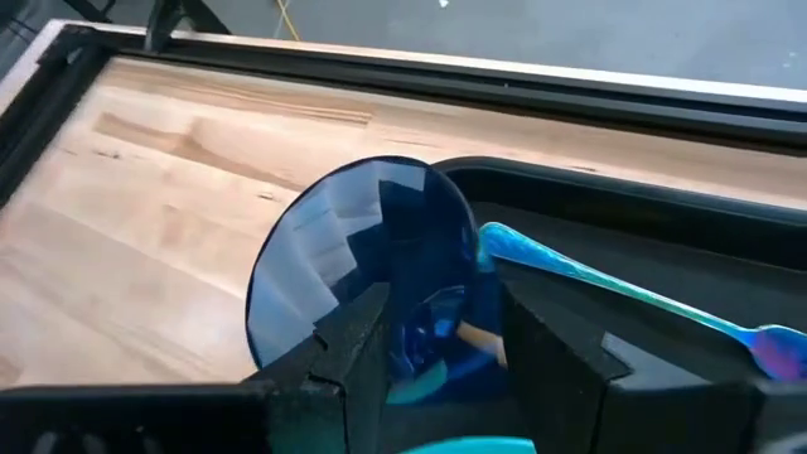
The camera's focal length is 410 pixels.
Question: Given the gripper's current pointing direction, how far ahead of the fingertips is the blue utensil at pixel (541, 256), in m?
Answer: 0.118

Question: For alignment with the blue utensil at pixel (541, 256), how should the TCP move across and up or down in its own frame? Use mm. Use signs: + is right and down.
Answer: 63, 41

